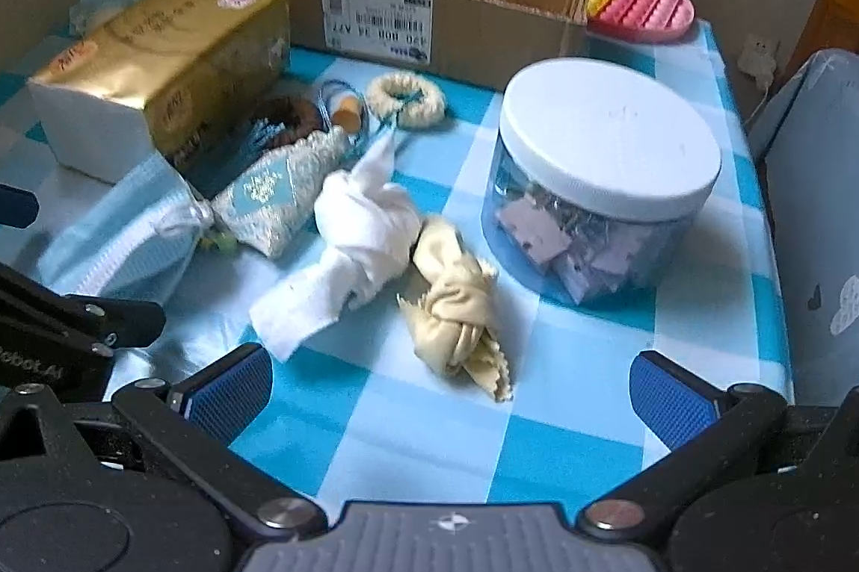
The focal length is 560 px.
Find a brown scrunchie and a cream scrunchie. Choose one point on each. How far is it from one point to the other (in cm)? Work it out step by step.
Brown scrunchie: pixel (294, 113), depth ~ 30.4 cm
Cream scrunchie: pixel (386, 93), depth ~ 32.9 cm
Offset in the image plane ~ 5.3 cm
Depth offset = 32.9 - 30.4 = 2.5 cm
Distance = sqrt(offset in the image plane**2 + depth offset**2) = sqrt(5.3**2 + 2.5**2) = 5.9 cm
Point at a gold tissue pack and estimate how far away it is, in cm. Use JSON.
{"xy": [179, 66], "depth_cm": 23.9}
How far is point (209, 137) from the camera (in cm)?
27.8
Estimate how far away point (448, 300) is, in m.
0.207
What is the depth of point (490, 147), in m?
0.319
